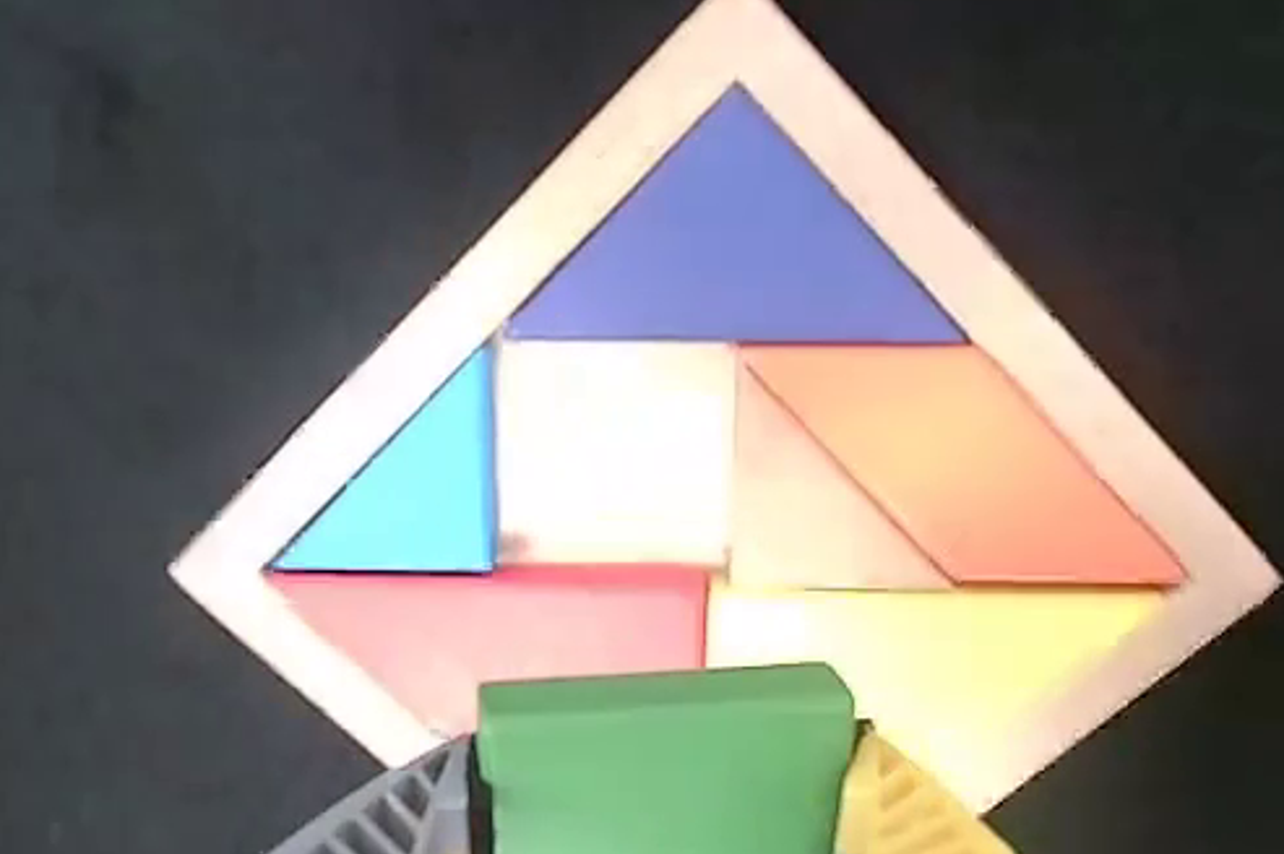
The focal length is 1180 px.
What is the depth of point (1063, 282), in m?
0.168
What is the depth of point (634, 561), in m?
0.182
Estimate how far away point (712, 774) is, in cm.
11.6
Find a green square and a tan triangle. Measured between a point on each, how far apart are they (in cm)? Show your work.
Green square: at (662, 800), depth ~ 11.7 cm
Tan triangle: at (808, 527), depth ~ 17.9 cm
Offset in the image plane ~ 4.1 cm
Depth offset = 17.9 - 11.7 = 6.2 cm
Straight-line distance = sqrt(offset in the image plane**2 + depth offset**2) = sqrt(4.1**2 + 6.2**2) = 7.4 cm
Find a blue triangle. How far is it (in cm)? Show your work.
Position in the image: (420, 511)
Edges: (378, 455), (491, 563)
Span in the image = sqrt((491 - 378)**2 + (563 - 455)**2) = 156 px
True span ~ 2.4 cm
Depth = focal length * true span / span in the image = 1180 * 2.4 / 156 = 18.2 cm
